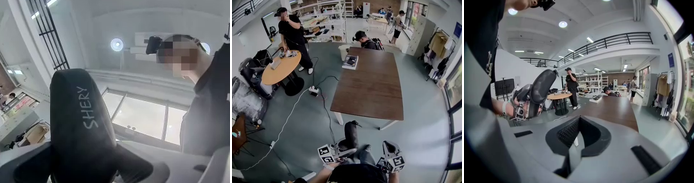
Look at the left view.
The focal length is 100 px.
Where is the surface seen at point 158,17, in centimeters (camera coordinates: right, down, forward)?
(179.0, -271.5, 320.9)

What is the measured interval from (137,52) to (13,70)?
6.341 meters

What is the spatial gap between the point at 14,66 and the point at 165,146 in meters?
7.093

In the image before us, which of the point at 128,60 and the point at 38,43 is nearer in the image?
the point at 38,43

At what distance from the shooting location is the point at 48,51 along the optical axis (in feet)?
8.660

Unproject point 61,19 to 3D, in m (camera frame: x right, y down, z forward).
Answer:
(-1.893, -2.982, 2.971)

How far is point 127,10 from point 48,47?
3.398 meters

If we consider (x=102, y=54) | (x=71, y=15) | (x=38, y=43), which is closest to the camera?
(x=38, y=43)

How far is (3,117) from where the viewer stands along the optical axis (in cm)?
296.0

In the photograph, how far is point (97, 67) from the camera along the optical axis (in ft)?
18.262

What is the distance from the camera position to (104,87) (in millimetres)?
4447

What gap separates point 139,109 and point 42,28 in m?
4.440

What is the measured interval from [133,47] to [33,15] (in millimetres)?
3814

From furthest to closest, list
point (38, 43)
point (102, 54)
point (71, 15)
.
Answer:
point (102, 54)
point (71, 15)
point (38, 43)

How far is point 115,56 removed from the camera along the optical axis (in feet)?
15.881

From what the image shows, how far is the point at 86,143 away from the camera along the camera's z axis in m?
0.095

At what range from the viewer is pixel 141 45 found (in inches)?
144.49

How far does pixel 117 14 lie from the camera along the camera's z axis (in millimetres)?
3592

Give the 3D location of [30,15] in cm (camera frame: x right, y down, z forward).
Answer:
(-211.2, -221.2, 158.9)

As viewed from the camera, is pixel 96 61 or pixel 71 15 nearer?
pixel 71 15

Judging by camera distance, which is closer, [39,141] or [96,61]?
[39,141]

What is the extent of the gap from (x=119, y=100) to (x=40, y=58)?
3.322 metres

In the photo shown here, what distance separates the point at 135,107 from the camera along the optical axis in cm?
375.7
